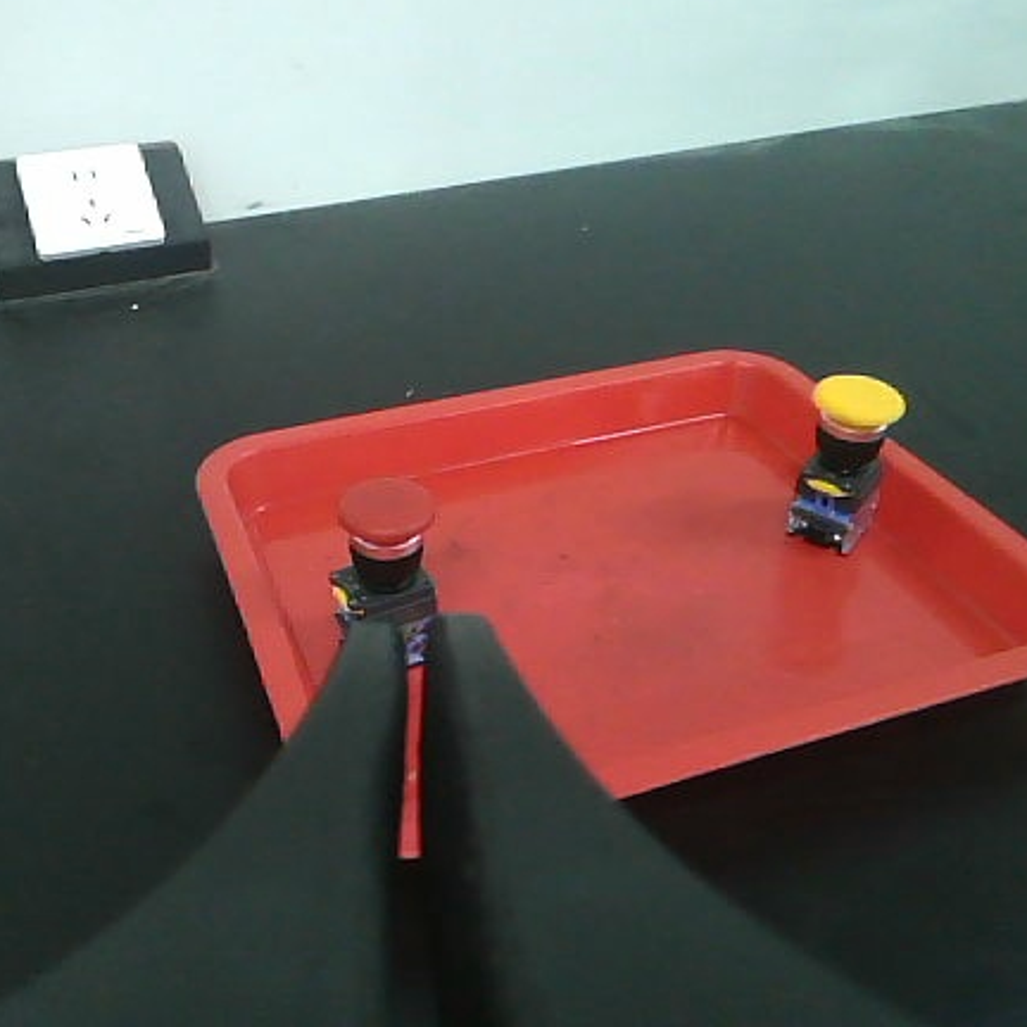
(1) What's the actual width across the red-capped button at (386, 509)? Reply in plain English.
Solution: About 37 mm.
